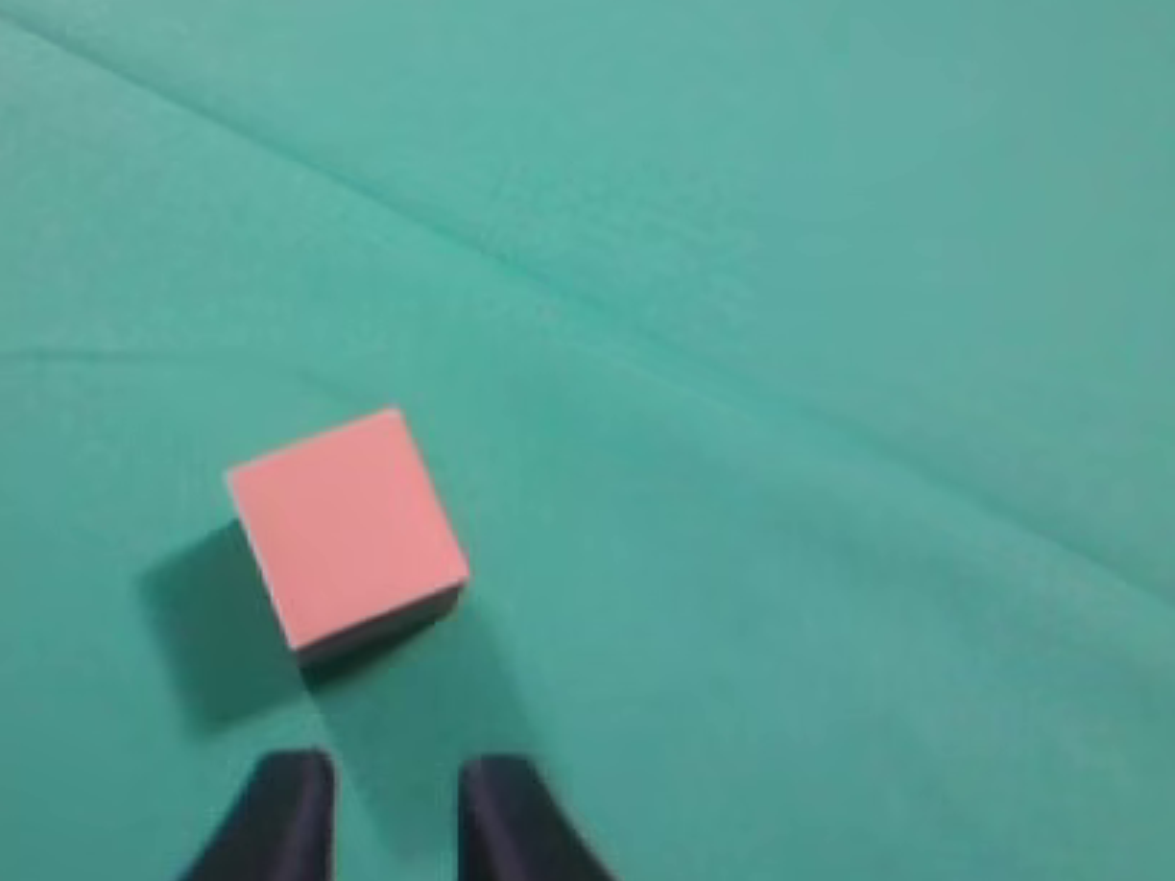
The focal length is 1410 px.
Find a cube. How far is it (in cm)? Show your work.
Pixel: (347, 528)
Opposite edges: (263, 575), (438, 501)
Size in the image = √((438 - 263)² + (575 - 501)²) = 190 px
True size ≈ 3.0 cm
Depth = focal length · true size / size in the image = 1410 · 3.0 / 190 = 22.3 cm
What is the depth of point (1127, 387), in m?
0.266
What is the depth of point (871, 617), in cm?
25.3
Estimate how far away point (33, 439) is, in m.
0.263
